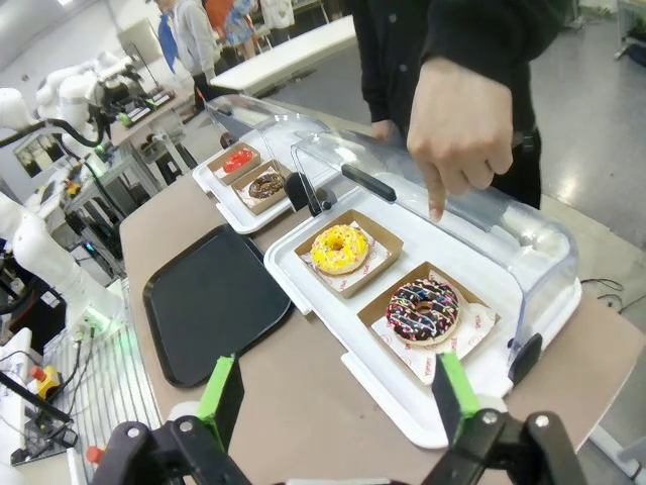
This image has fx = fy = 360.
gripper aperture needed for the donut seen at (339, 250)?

3.7 inches

